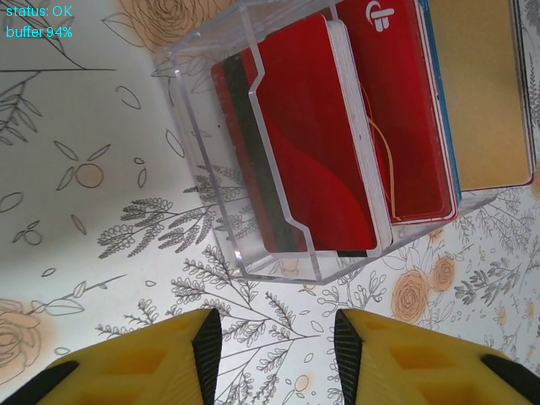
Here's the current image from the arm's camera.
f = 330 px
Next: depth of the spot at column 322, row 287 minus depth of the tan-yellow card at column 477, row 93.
About 6.0 cm further away.
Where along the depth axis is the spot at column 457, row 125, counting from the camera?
Somewhere near 12.8 cm.
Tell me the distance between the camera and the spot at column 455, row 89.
Roughly 12.5 cm from the viewpoint.
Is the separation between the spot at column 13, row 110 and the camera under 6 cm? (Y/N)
N
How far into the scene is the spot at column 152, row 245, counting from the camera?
About 13.5 cm.
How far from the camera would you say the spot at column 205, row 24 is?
About 14.0 cm from the camera.
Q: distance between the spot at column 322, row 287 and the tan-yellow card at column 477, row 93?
Straight line: 11.8 cm.
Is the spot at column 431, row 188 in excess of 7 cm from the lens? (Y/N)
Y
